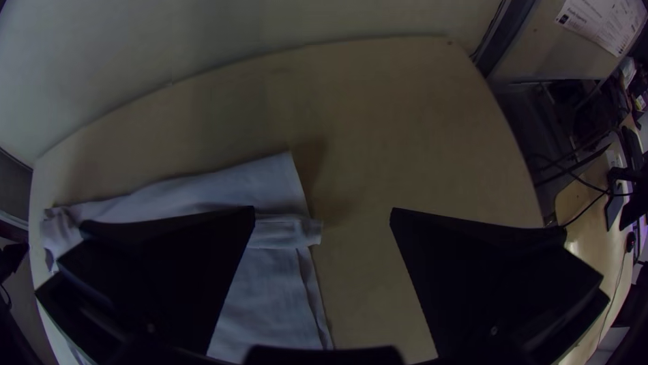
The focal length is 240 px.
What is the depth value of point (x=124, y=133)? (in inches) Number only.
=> 10.8
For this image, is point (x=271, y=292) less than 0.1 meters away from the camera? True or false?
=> false
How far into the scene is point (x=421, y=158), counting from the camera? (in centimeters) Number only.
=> 25.0
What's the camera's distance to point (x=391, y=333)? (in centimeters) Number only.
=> 20.0
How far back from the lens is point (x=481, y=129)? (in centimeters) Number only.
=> 25.8
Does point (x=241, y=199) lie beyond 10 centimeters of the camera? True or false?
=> true
